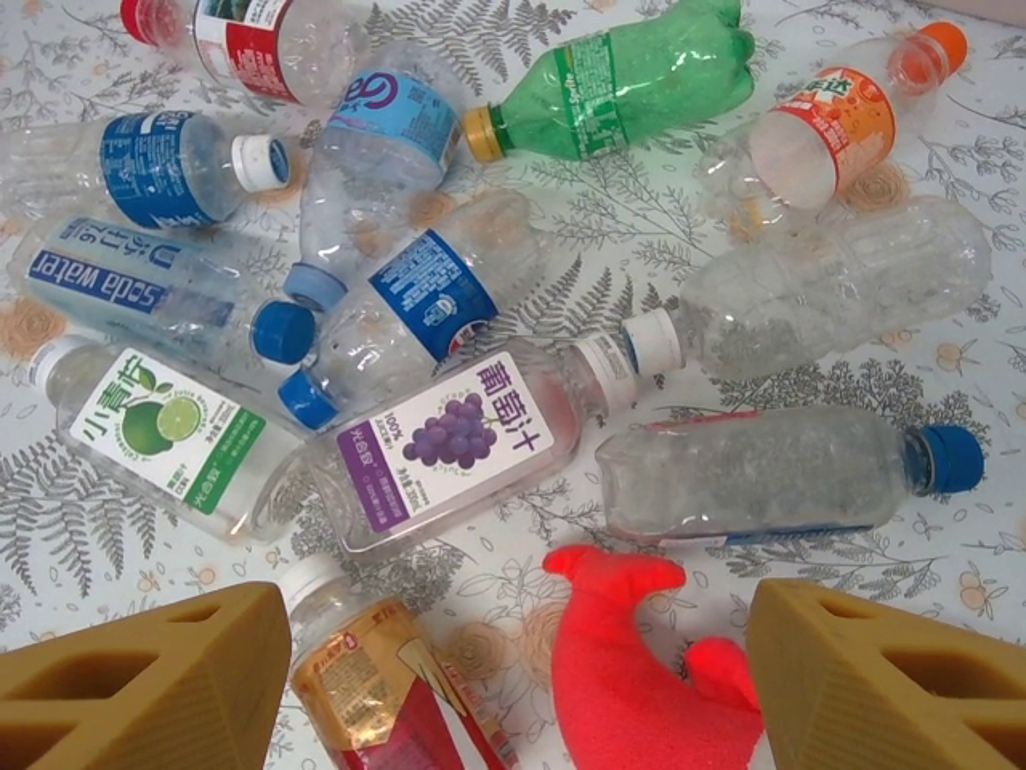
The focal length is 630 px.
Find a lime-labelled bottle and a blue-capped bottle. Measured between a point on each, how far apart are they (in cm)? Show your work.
Lime-labelled bottle: at (603, 92), depth ≈ 33.2 cm
Blue-capped bottle: at (390, 140), depth ≈ 34.3 cm
Gap in the image plane ≈ 11.7 cm
Depth gap = 34.3 - 33.2 = 1.1 cm
Distance = sqrt(gap in the image plane^2 + depth gap^2) = sqrt(11.7^2 + 1.1^2) = 11.8 cm
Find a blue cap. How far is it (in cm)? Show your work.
Pixel: (300, 393)
Opposite edges: (288, 378), (325, 424)
Apparent size = sqrt((325 - 288)^2 + (424 - 378)^2) = 59 px
Real size ≈ 2.9 cm
Distance = focal length * real size / apparent size = 630 * 2.9 / 59 = 31.0 cm
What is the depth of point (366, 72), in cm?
35.6
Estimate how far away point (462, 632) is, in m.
0.307
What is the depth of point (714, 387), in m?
0.332
